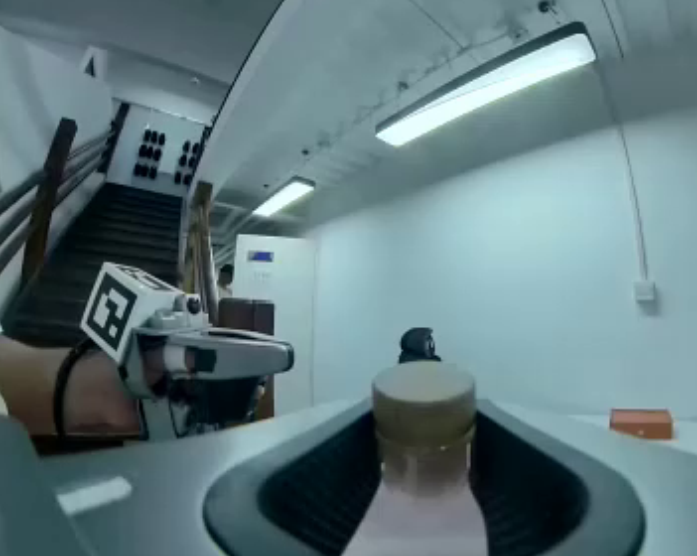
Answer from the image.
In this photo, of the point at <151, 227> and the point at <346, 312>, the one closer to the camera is the point at <346, 312>.
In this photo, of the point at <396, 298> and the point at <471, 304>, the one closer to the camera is the point at <471, 304>.
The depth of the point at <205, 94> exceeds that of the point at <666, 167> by 3.57 m.
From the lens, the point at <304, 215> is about 4.00 m away.
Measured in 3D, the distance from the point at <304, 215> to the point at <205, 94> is 2.81 m.
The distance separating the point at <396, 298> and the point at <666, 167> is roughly 1.97 m.
